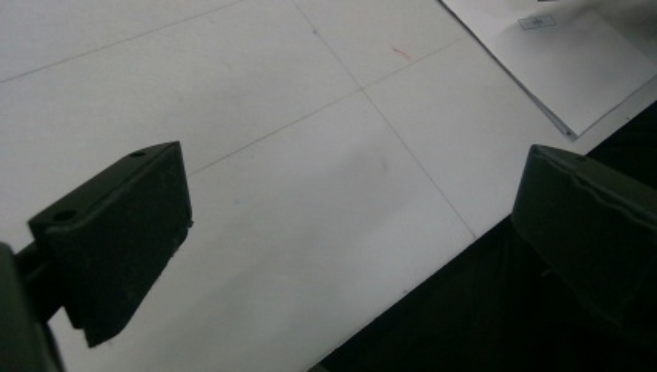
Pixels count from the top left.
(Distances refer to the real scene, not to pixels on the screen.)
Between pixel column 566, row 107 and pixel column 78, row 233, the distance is 26.3 cm.
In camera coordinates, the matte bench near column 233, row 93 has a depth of 18.7 cm.
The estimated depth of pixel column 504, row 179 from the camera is 19.4 cm.
